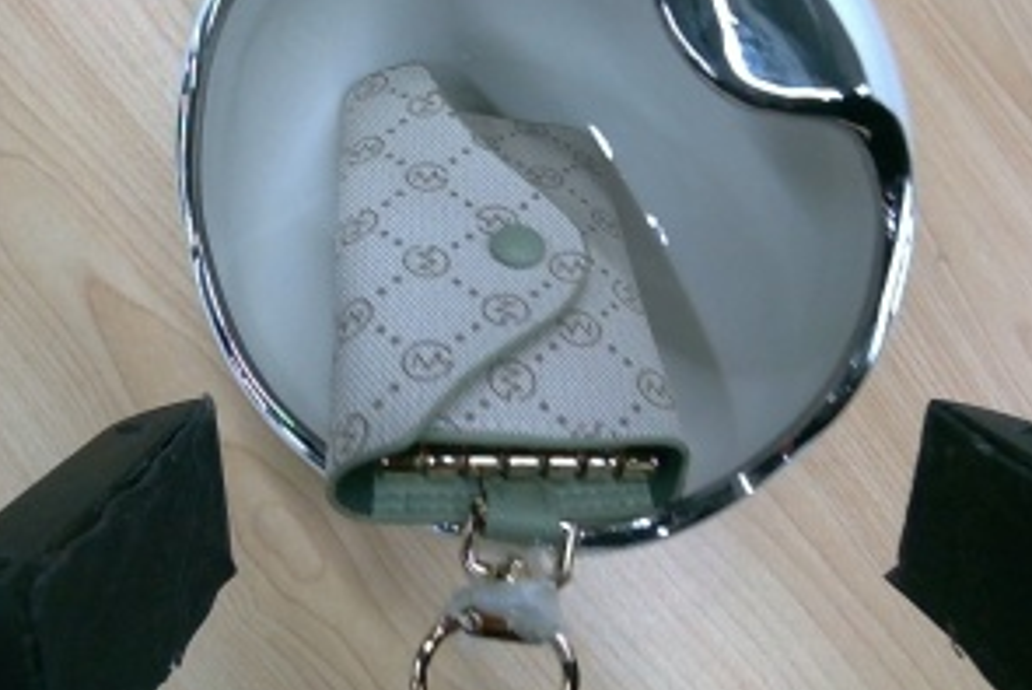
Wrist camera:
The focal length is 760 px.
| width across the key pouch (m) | 0.059 |
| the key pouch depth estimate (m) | 0.130 |
